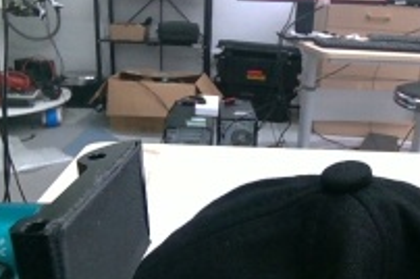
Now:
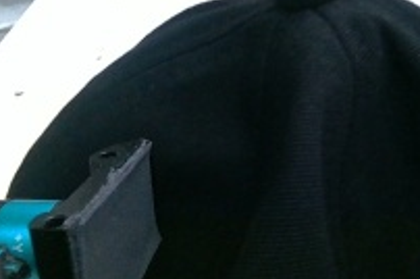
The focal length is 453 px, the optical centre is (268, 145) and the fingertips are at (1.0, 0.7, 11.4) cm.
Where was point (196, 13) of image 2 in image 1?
[257, 188]
